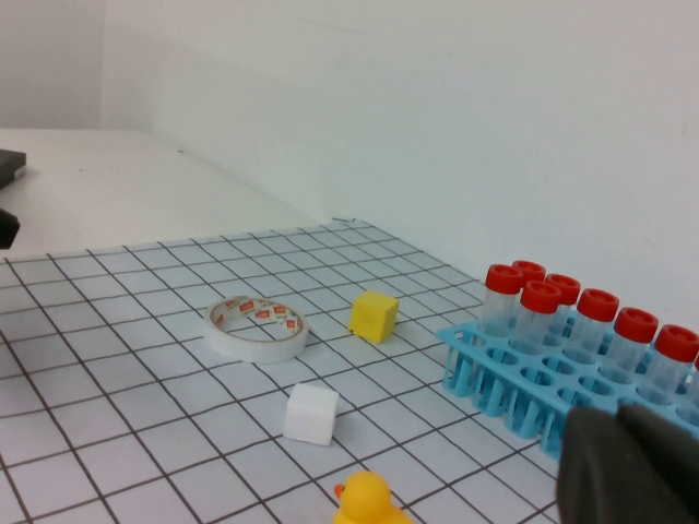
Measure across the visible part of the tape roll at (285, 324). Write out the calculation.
True size ≈ 8.8 cm
Opposite edges: (204, 324), (307, 335)
Size in the image = √((307 − 204)² + (335 − 324)²) = 104 px
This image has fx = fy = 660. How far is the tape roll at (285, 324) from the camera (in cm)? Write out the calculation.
Depth = focal length × true size ÷ size in the image = 660 × 8.8 ÷ 104 = 55.8 cm
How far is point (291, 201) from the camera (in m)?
1.086
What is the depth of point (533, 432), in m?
0.518
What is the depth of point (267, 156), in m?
1.111
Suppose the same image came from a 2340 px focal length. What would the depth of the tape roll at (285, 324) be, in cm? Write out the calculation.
Depth = focal length × true size ÷ size in the image = 2340 × 8.8 ÷ 104 = 198.0 cm
